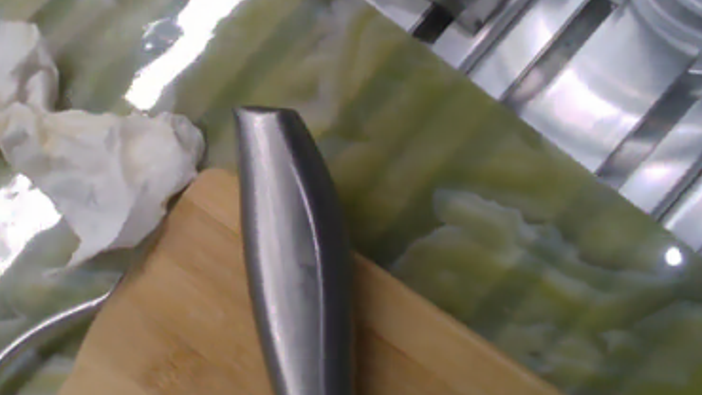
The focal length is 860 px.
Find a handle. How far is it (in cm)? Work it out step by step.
Location: (295, 238)
Opposite edges: (251, 288), (349, 280)
Apparent span = sqrt((349 - 251)^2 + (288 - 280)^2) = 98 px
Real span ≈ 3.0 cm
Depth = focal length * real span / apparent span = 860 * 3.0 / 98 = 26.3 cm
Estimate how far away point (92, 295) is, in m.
0.313
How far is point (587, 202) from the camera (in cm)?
28.3
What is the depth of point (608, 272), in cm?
27.9
